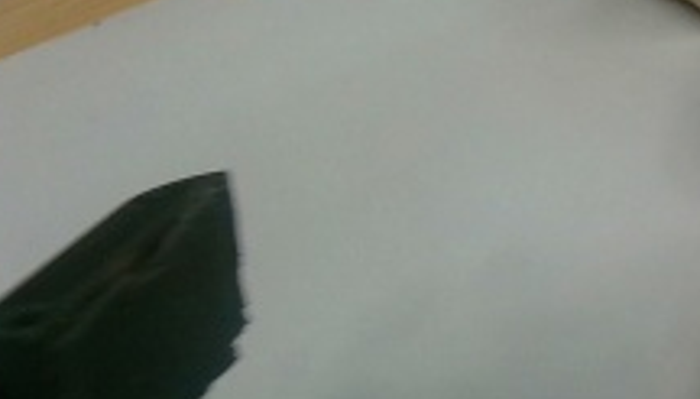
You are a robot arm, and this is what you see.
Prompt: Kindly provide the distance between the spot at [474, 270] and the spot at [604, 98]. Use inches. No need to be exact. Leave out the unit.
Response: 3

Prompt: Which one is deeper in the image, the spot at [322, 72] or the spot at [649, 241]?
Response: spot at [322, 72]

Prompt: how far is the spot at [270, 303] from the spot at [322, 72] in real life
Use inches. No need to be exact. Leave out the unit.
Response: 4

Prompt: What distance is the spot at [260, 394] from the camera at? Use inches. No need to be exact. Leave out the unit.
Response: 8

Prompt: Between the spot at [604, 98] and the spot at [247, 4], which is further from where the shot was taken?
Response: spot at [247, 4]

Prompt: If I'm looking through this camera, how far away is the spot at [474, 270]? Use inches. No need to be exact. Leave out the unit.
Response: 9

